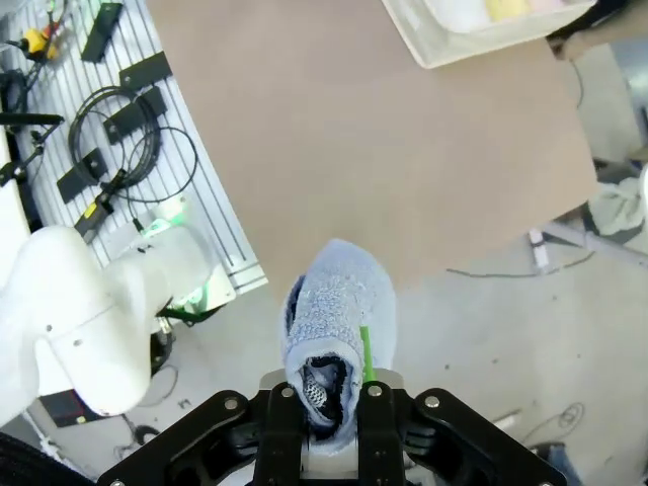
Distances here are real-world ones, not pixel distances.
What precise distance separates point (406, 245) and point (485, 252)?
0.436ft

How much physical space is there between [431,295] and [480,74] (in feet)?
3.779

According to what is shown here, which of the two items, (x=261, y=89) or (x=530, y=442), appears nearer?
(x=261, y=89)

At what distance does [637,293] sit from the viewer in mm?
1490

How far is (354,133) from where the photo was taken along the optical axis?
523 mm

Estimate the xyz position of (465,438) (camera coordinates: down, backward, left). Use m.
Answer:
(0.049, -0.083, -0.037)

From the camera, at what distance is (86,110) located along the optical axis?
636mm

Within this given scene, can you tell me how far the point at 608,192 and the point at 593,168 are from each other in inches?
24.30

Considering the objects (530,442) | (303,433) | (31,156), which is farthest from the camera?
(530,442)

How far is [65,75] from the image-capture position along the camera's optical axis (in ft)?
2.116

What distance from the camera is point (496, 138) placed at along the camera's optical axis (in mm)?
513

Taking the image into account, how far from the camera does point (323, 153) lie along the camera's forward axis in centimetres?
53.1

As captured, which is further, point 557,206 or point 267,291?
point 267,291

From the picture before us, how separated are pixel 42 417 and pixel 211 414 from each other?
2.850 metres

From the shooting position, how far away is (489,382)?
5.288ft

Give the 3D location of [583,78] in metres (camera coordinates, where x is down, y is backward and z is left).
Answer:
(-0.791, -1.251, -1.178)

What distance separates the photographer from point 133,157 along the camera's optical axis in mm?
677

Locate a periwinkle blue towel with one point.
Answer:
[334,309]
